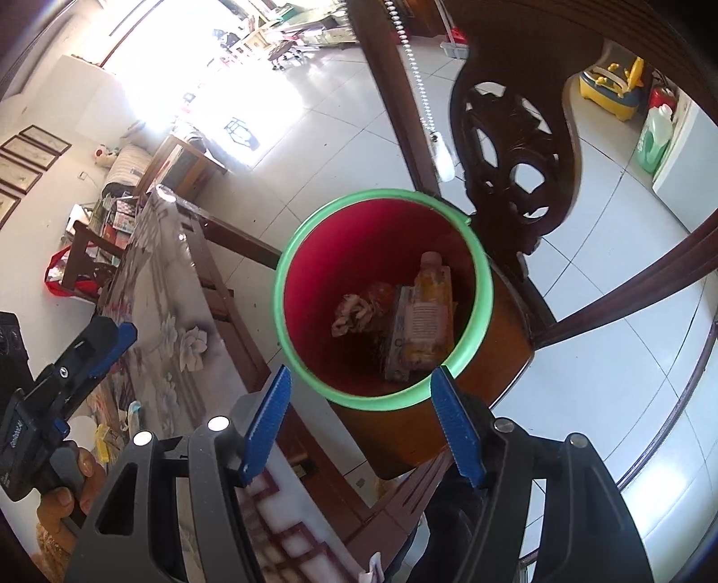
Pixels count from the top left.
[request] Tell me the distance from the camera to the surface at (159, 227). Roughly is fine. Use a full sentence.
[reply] The surface at (159, 227) appears at a camera distance of 43 cm.
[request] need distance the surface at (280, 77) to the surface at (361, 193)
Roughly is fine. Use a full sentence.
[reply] Going straight from the surface at (280, 77) to the surface at (361, 193) covers 284 cm.
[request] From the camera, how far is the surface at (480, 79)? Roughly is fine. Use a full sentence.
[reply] Judging by eye, the surface at (480, 79) is 16 cm from the camera.
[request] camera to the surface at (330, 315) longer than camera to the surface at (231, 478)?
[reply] yes
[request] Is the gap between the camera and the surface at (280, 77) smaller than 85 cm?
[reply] no
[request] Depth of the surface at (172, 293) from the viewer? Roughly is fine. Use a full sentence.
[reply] Seen from the camera, the surface at (172, 293) lies at a depth of 33 cm.
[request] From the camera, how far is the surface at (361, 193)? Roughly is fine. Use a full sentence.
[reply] From where the picture was taken, the surface at (361, 193) is about 32 cm away.
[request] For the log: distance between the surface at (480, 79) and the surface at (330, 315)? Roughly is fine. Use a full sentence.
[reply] The direct distance between the surface at (480, 79) and the surface at (330, 315) works out to 36 cm.
